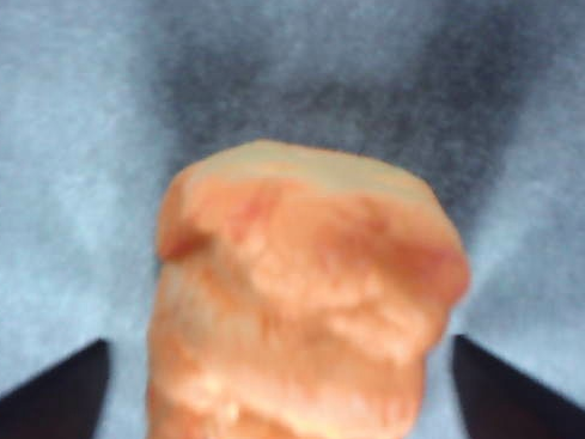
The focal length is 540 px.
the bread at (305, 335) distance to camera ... 0.086m
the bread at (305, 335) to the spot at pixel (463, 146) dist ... 0.058m
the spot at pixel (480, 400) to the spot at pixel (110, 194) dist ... 0.094m
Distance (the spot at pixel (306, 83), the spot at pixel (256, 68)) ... 0.011m
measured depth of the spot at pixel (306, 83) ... 0.116m
